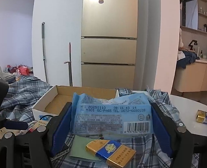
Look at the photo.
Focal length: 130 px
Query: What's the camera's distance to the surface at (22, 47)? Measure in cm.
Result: 277.3 cm
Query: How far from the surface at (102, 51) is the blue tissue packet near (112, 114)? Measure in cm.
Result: 106.5 cm
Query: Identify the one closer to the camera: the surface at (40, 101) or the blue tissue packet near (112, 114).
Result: the blue tissue packet near (112, 114)
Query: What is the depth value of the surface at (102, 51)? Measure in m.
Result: 1.113 m
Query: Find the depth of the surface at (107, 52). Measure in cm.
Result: 111.6 cm
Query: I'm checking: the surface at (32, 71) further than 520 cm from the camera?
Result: no
